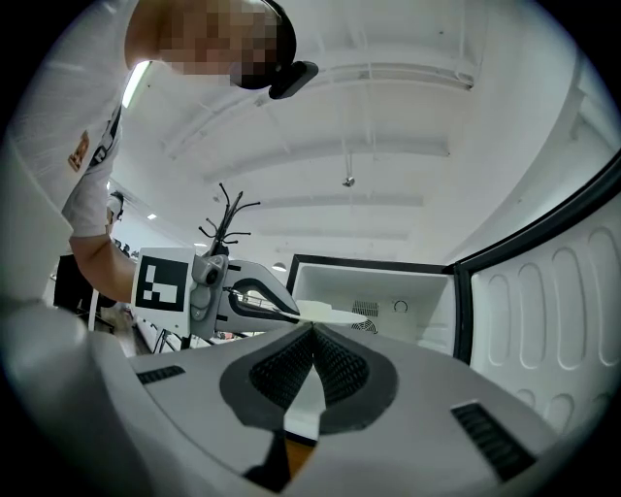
Question: what is distance between the open fridge near 374,287 and the spot at pixel 243,229
(in centimetres) Just the number.
Answer: 631

Question: what is distance between the spot at pixel 400,312 and the spot at pixel 290,206
(in centimetres) Just the number.
Answer: 431

Question: what is distance between the spot at pixel 188,232 and the spot at pixel 212,322
(in centimetres) Just the number.
Answer: 638

Question: what is distance between the spot at pixel 256,181 and the spot at pixel 194,281
(in centimetres) Just the number.
Answer: 427

Question: If you measured from the camera, would the open fridge near 374,287 or the spot at pixel 188,232 be closer?
Answer: open fridge near 374,287

Question: Please tell me whether the spot at pixel 243,229 or the spot at pixel 212,322 is farther from the camera.
Answer: spot at pixel 243,229

